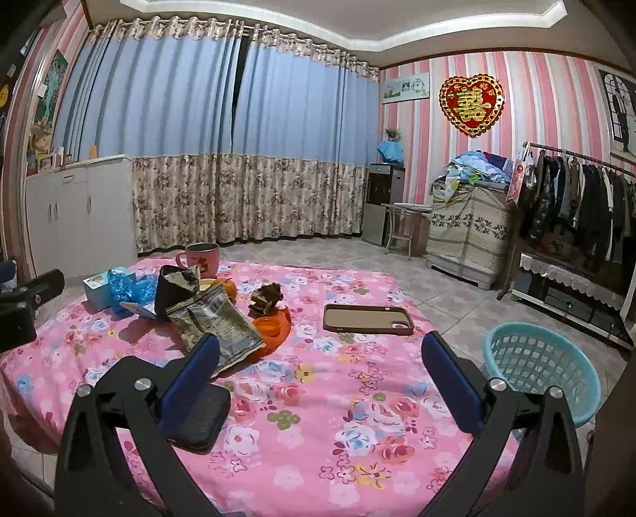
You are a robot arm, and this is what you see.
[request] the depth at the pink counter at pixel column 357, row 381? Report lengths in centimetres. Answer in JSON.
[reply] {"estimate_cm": 25.1}
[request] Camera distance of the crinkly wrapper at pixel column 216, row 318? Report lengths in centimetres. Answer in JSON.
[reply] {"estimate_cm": 30.4}
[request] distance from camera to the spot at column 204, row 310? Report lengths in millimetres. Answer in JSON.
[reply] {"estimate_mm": 304}
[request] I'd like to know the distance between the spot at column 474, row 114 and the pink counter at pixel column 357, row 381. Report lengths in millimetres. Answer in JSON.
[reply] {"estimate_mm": 2903}
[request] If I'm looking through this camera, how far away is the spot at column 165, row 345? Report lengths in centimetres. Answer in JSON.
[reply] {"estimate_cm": 27.5}
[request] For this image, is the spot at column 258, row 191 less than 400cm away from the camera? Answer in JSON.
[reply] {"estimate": true}
